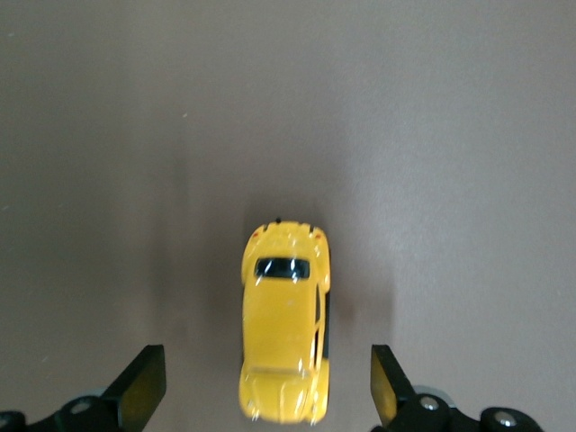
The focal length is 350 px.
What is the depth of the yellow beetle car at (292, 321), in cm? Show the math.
Actual span ≈ 4.2 cm
Edges: (243, 320), (327, 322)
Apparent span = √((327 − 243)² + (322 − 320)²) = 84 px
Distance = focal length × actual span ÷ apparent span = 350 × 4.2 ÷ 84 = 17.5 cm
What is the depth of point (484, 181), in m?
0.18
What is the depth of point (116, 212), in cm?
20.3
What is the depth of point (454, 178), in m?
0.18
